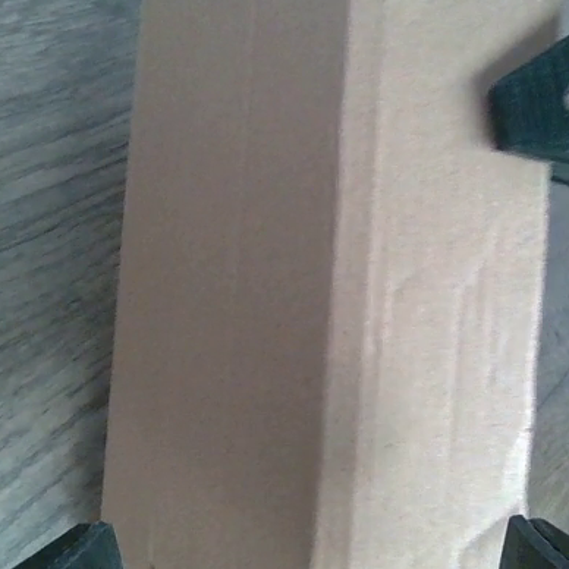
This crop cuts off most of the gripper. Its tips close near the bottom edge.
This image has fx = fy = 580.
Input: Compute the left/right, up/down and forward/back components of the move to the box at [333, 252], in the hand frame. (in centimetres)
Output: 0.5 to the right; 3.9 up; 4.4 forward
